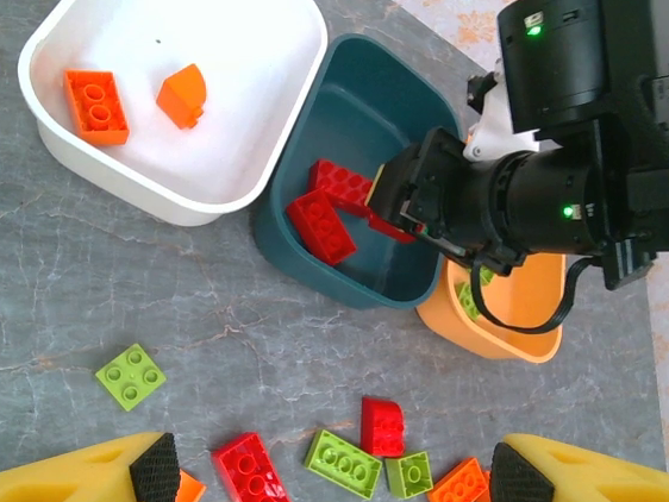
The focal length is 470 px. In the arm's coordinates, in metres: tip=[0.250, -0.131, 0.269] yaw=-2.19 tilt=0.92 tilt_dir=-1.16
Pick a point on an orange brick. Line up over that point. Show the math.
Orange brick: at (451, 496)
Spot straight below the gripper: (113, 437)
Offset right in the picture ≈ 0.287 m
Offset up in the picture ≈ -0.055 m
Picture right, in the arm's axes = (cos(yaw), sin(yaw)) = (cos(-2.19), sin(-2.19)) = (-0.580, -0.814)
Picture up, in the arm's axes = (-sin(yaw), cos(yaw)) = (0.814, -0.580)
Move = offset right × picture right + offset up × picture up = 0.287 × (-0.580, -0.814) + (-0.055) × (0.814, -0.580) = (-0.211, -0.202) m
New position = tip + move = (0.250, -0.131) + (-0.211, -0.202) = (0.039, -0.333) m
Distance to move = √((-0.211)² + (-0.202)²) = 0.292 m
Lined up already (within 0.02 m)? 0.292 ≥ 0.02, so no
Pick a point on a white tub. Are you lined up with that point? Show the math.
White tub: at (256, 46)
Spot straight below the gripper: (113, 437)
Offset right in the picture ≈ 0.077 m
Offset up in the picture ≈ 0.341 m
Picture right, in the arm's axes = (cos(yaw), sin(yaw)) = (cos(-2.19), sin(-2.19)) = (-0.580, -0.814)
Picture up, in the arm's axes = (-sin(yaw), cos(yaw)) = (0.814, -0.580)
Move = offset right × picture right + offset up × picture up = 0.077 × (-0.580, -0.814) + 0.341 × (0.814, -0.580) = (0.233, -0.260) m
New position = tip + move = (0.250, -0.131) + (0.233, -0.260) = (0.483, -0.391) m
Distance to move = √(0.233² + (-0.260)²) = 0.349 m
Lined up (within 0.02 m)? 0.349 ≥ 0.02, so no
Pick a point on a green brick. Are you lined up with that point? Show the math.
Green brick: at (332, 457)
Spot straight below the gripper: (113, 437)
Offset right in the picture ≈ 0.162 m
Offset up in the picture ≈ -0.017 m
Picture right, in the arm's axes = (cos(yaw), sin(yaw)) = (cos(-2.19), sin(-2.19)) = (-0.580, -0.814)
Picture up, in the arm's axes = (-sin(yaw), cos(yaw)) = (0.814, -0.580)
Move = offset right × picture right + offset up × picture up = 0.162 × (-0.580, -0.814) + (-0.017) × (0.814, -0.580) = (-0.108, -0.122) m
New position = tip + move = (0.250, -0.131) + (-0.108, -0.122) = (0.142, -0.253) m
Distance to move = √((-0.108)² + (-0.122)²) = 0.163 m
Lined up (within 0.02 m)? 0.163 ≥ 0.02, so no
